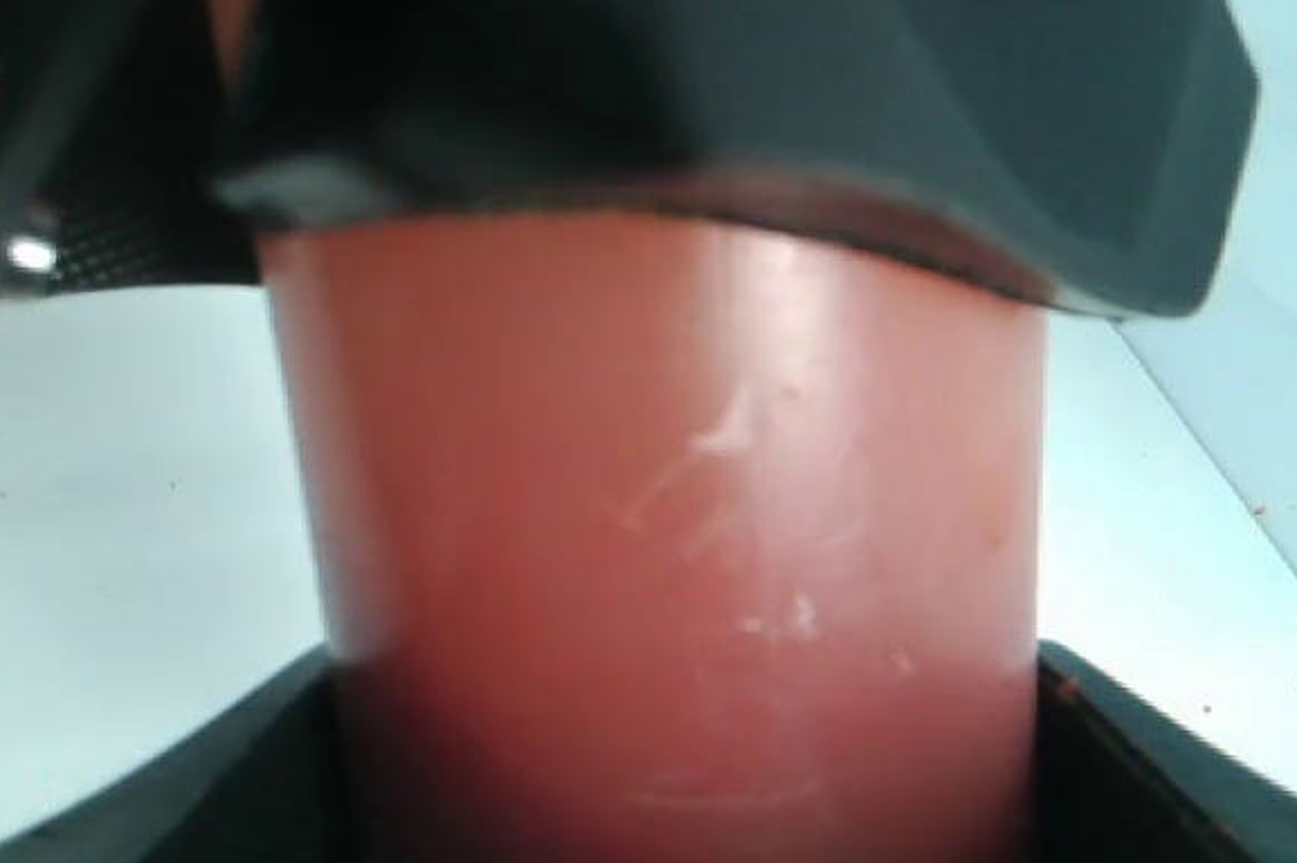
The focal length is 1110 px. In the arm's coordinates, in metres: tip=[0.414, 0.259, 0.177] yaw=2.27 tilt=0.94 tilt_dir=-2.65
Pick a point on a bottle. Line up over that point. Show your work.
Bottle: pixel (673, 607)
Where the gripper would land: (684, 780)
Gap right in the image ≈ -0.015 m
Gap up in the image ≈ -0.001 m
Image right, in the arm's axes = (cos(yaw), sin(yaw)) = (cos(2.27), sin(2.27)) = (-0.644, 0.765)
Image up, in the arm's axes = (-sin(yaw), cos(yaw)) = (-0.765, -0.644)
Move = gap right × image right + gap up × image up = -0.015 × (-0.644, 0.765) + (-0.001) × (-0.765, -0.644) = (0.010, -0.011) m
Goal = tip + move = (0.414, 0.259) + (0.010, -0.011) = (0.424, 0.248) m
Length of the move = √(0.010² + (-0.011)²) = 0.015 m
Already lined up (within 0.02 m)? 0.015 < 0.02, so yes
